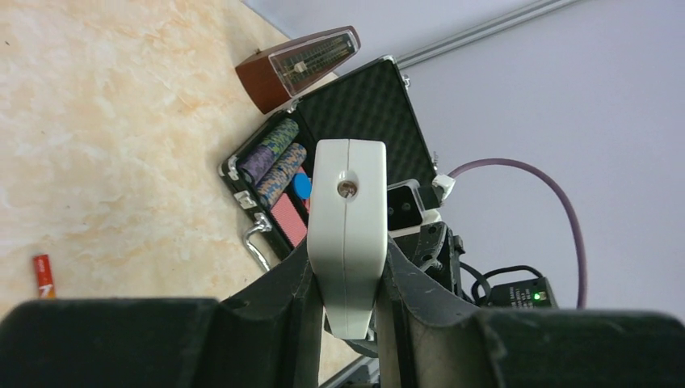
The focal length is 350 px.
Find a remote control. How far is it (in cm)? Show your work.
Pixel: (350, 210)
Opposite edges: (307, 239), (387, 239)
Span in pixels = 387 - 307 = 80 px
Physical span ≈ 2.1 cm
Depth = focal length · physical span / span in pixels = 350 · 2.1 / 80 = 9.2 cm
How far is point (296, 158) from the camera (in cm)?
61.9
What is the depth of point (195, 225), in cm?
45.2
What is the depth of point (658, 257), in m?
0.70
